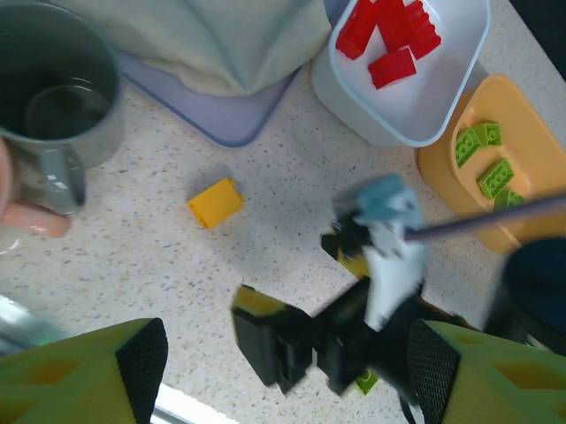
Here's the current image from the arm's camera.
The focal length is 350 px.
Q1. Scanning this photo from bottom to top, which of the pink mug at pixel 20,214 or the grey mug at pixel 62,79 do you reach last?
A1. the grey mug

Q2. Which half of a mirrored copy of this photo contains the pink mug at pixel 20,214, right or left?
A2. right

